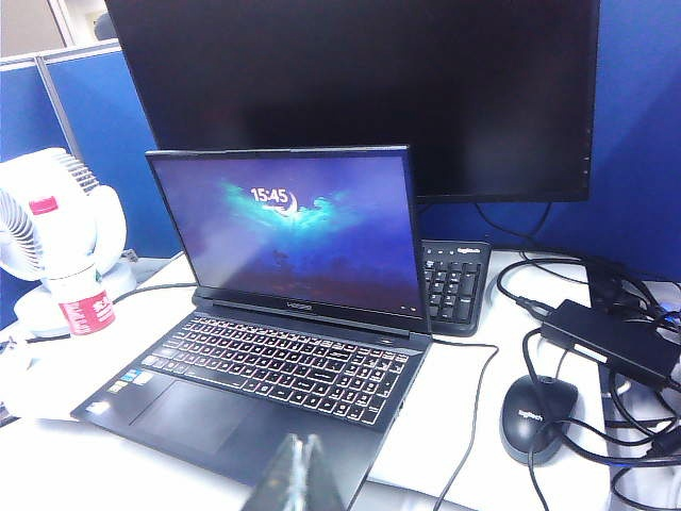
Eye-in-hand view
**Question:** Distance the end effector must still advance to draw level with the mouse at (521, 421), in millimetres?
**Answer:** 232

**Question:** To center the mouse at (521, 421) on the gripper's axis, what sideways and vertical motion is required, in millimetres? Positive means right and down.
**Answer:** +160, +271

